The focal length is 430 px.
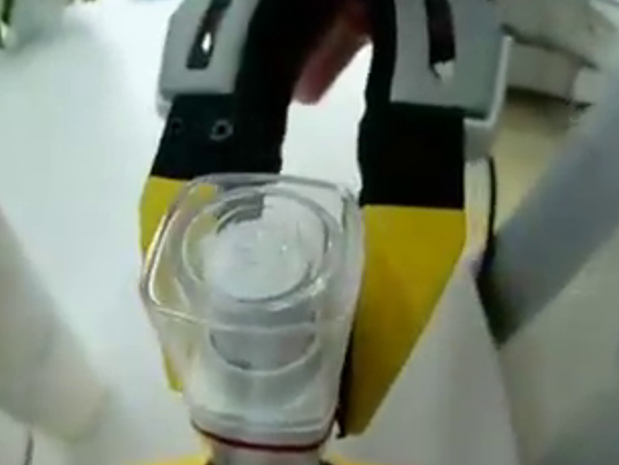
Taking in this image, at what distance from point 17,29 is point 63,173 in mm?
605

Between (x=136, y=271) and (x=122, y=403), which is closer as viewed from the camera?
(x=122, y=403)

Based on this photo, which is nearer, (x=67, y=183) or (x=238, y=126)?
(x=238, y=126)

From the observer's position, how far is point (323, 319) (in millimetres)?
68

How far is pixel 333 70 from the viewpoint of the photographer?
0.464 feet

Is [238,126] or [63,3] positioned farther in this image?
[63,3]

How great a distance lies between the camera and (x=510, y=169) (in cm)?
176.3

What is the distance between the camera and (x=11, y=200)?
267mm

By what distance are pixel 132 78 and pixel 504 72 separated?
445 millimetres

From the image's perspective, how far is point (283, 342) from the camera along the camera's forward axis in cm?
6.6

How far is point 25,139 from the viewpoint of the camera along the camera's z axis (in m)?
0.341

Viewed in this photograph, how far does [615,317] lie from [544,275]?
44mm

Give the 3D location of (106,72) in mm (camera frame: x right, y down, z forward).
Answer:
(-241, -202, 461)

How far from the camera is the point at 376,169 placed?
84 millimetres

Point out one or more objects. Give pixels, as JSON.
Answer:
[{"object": "clear cap", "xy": [252, 289]}]

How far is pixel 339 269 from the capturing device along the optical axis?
6.8 cm

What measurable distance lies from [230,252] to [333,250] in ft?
0.054

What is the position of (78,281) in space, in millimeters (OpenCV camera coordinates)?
(-125, 25, 209)
